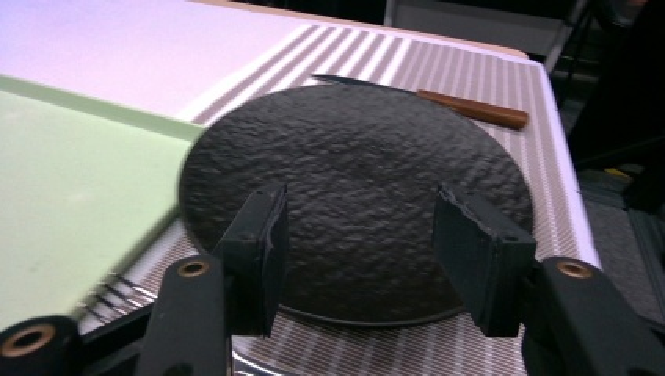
[request] Say which is more distant from the camera: the black plate at column 353, row 195 or the fork at column 118, row 295.
[reply] The black plate is further away.
[request] How far does pixel column 648, row 196 lie from the point of view of this shot in centimetres?
[reply] That's 109.0 cm.
[request] Is it pixel column 220, row 80 or pixel column 19, row 27 that's farther from the camera?
[reply] Looks like pixel column 19, row 27.
[request] distance camera pixel column 625, row 281
(in centimetres)
[reply] Roughly 93.9 cm from the viewpoint.
[request] From where the camera sits, does pixel column 30, row 317 lie nearer than pixel column 510, row 278? Yes or no?
[reply] No
